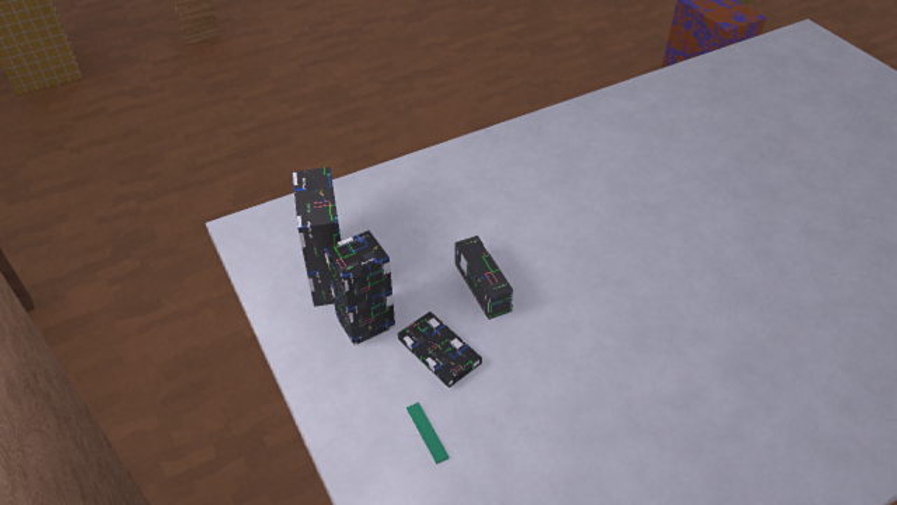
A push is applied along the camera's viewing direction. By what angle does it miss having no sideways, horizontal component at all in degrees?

44

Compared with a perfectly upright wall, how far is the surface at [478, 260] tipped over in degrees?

90

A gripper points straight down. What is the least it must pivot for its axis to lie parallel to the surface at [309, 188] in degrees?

90

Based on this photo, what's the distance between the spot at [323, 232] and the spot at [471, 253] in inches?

10.5

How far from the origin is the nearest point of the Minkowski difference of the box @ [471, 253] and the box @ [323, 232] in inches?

7.5

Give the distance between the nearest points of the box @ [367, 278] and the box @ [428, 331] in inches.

0.9

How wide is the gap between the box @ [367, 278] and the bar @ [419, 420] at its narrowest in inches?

5.7

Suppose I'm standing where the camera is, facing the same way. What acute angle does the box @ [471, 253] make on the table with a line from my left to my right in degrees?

66

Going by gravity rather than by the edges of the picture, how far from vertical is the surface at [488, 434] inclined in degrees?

90

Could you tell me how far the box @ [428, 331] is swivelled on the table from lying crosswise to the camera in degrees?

49

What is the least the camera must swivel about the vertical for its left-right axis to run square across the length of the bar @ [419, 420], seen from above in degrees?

27

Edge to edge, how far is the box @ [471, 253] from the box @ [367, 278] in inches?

5.8

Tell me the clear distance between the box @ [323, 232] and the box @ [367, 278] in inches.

0.8

